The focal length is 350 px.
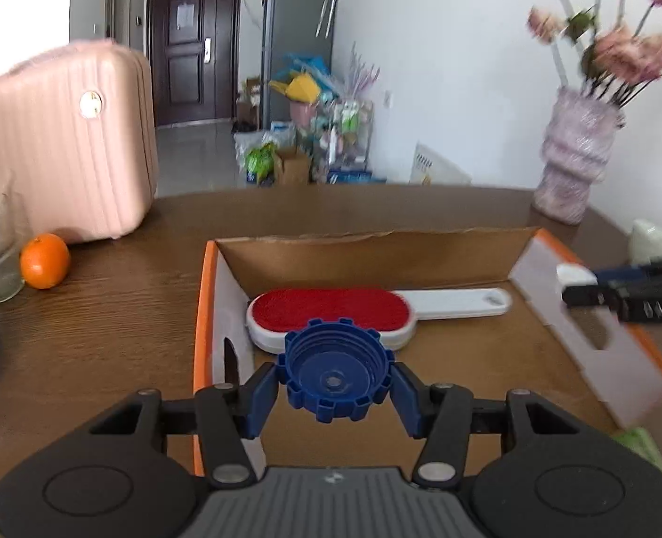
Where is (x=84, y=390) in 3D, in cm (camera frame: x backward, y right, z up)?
(-21.1, -19.2, -9.1)

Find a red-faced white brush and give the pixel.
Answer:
[333,311]

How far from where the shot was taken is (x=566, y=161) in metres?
0.48

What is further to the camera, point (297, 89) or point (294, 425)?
point (297, 89)

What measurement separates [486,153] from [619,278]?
1.00 metres

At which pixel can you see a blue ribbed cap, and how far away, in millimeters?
(335, 378), 145 millimeters

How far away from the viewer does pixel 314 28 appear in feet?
7.74

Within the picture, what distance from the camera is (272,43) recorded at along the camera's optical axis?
2376 millimetres

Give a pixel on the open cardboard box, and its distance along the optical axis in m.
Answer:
[375, 248], 0.307 m

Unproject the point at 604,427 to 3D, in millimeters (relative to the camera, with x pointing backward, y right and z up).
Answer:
(-207, 232, -131)

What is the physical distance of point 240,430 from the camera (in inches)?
3.69

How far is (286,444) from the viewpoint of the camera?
0.20 m

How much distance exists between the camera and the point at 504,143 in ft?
3.17

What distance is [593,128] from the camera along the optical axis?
0.43 metres

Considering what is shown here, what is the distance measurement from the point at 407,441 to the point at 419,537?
0.19 meters

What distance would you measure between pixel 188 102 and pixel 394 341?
464.4 centimetres

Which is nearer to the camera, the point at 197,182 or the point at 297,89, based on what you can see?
the point at 297,89

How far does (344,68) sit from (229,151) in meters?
1.43

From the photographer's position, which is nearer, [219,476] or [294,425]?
[219,476]

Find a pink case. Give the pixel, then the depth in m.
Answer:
[54,157], 0.284 m

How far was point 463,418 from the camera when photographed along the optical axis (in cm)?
7.8
